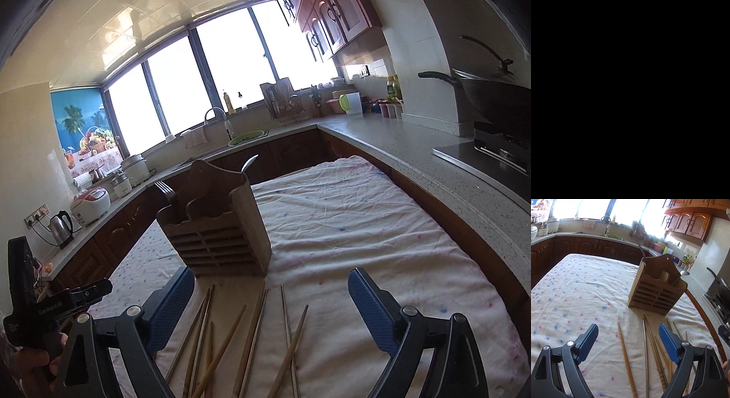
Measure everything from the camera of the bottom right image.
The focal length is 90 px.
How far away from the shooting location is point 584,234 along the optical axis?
0.97m

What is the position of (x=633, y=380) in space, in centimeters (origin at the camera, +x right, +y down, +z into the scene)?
(0.7, 16.1, 13.4)

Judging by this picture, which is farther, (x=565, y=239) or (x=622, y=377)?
(x=565, y=239)

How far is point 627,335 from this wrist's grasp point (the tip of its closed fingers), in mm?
99

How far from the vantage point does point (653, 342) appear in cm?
21.9

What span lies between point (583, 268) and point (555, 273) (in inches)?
5.14

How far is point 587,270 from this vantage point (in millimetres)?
372

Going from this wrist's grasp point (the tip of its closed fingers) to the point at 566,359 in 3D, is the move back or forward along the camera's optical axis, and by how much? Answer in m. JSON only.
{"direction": "back", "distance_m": 0.082}

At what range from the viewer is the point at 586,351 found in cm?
7.3

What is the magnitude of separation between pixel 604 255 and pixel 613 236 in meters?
0.39

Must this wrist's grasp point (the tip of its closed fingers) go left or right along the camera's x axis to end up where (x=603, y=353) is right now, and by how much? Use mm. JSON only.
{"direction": "left", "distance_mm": 50}

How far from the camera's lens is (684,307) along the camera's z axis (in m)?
0.42

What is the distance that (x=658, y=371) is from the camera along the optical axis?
6.28 inches

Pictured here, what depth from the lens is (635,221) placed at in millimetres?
1244

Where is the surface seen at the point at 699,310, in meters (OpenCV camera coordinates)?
(0.416, 0.073, 0.457)

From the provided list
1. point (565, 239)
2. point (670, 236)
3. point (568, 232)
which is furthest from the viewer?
point (670, 236)

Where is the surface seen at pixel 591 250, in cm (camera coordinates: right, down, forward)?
(-53.2, -66.8, 111.6)

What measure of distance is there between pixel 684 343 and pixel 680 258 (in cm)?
159.0

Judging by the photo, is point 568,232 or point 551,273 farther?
point 568,232

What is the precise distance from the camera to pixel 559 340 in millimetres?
140

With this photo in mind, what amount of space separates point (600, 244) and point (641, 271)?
117.2cm

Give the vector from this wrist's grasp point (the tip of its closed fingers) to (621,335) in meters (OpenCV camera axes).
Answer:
(-0.017, 0.050, 0.076)

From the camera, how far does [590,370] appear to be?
12.5cm

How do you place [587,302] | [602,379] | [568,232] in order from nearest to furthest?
[602,379] → [587,302] → [568,232]

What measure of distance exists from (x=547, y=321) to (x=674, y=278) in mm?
385

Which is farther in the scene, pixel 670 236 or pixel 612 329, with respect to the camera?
pixel 670 236

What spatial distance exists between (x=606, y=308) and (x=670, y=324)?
21.9 cm
